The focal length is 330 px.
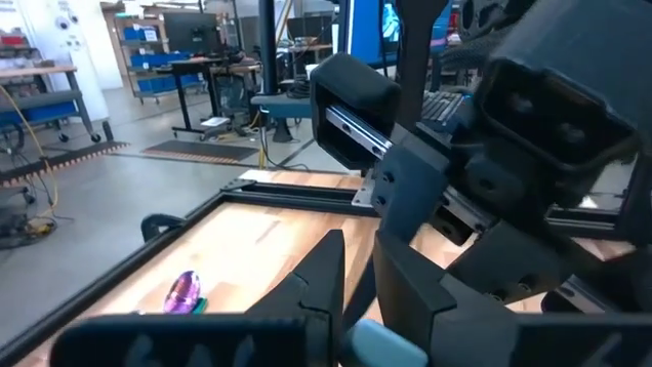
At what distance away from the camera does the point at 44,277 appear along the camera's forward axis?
1.91m

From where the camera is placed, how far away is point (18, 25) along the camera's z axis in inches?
164.28

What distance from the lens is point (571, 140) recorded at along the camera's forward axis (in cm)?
11.0

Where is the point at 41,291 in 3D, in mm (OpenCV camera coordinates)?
(-1545, 587, 1792)

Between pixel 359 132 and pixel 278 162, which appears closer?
pixel 359 132

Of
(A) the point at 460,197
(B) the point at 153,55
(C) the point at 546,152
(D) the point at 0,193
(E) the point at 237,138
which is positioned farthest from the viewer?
(B) the point at 153,55

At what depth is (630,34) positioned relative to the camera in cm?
9.0

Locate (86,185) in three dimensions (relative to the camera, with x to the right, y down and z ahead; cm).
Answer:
(-230.8, 1.5, 319.1)

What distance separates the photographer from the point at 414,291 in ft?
0.22

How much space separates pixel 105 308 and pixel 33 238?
257.4cm

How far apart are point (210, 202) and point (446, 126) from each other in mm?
615

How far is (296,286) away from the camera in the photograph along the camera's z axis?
68mm

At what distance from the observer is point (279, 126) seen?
13.491 ft

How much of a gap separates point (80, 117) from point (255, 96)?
14.312ft

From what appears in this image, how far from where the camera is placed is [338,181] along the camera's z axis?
2.480 ft

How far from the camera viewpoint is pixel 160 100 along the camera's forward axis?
18.778 ft

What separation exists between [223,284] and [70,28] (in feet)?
18.66

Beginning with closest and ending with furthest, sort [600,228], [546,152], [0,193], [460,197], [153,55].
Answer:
1. [546,152]
2. [460,197]
3. [600,228]
4. [0,193]
5. [153,55]

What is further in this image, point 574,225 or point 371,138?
point 574,225

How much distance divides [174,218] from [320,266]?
58.8cm

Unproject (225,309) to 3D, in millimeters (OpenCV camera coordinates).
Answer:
(-130, 162, 427)

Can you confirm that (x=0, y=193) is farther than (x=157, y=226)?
Yes
